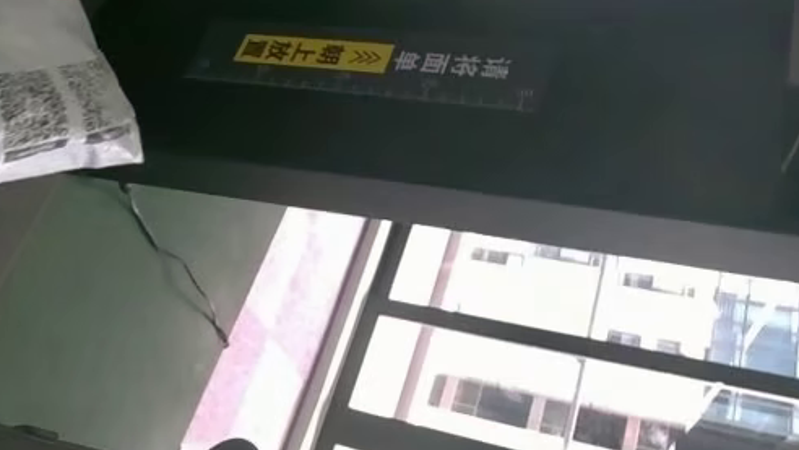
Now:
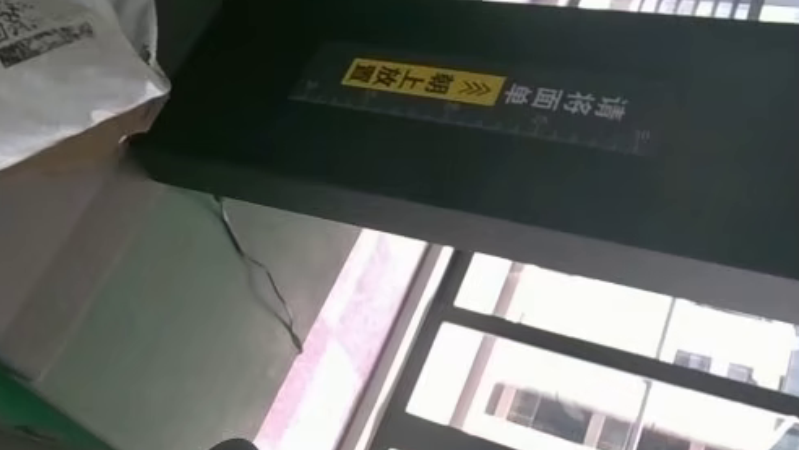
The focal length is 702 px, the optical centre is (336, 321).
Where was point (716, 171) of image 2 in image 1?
[596, 122]
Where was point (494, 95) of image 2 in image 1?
[384, 62]
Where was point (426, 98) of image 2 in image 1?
[318, 69]
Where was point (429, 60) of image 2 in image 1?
[319, 33]
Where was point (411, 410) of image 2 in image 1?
[354, 405]
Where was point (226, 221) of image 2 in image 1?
[136, 213]
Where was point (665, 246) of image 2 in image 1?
[551, 196]
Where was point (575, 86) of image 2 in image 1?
[461, 50]
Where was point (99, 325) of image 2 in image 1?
[8, 325]
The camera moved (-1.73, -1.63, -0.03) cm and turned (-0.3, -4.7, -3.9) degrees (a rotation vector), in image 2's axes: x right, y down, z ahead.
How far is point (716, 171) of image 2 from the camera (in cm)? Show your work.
In image 1: (596, 122)
Lens distortion: small
With the camera's turn undone = (596, 122) rotated by (0.3, 4.7, 3.9) degrees = (678, 132)
Disparity in y = 132 - 171 = -39 px
Pixels from centre = 132 - 321 = -189 px
Depth = (focal length * move down - pixels from centre * move ahead) / disparity = (702 * (-1.63) - (-189) * (-0.03)) / (-39) = (-1144.26 - 5.67) / (-39) = -1149.93 / (-39) = 29.5 cm
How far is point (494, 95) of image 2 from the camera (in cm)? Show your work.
In image 1: (384, 62)
Lens distortion: small
With the camera's turn undone = (384, 62) rotated by (0.3, 4.7, 3.9) degrees = (460, 61)
Disparity in x = 460 - 494 = -34 px
Pixels from centre = 460 - 336 = 124 px
Depth = (focal length * move right - pixels from centre * move ahead) / disparity = (702 * (-1.73) - 124 * (-0.03)) / (-34) = (-1214.46 - (-3.72)) / (-34) = -1210.74 / (-34) = 35.6 cm
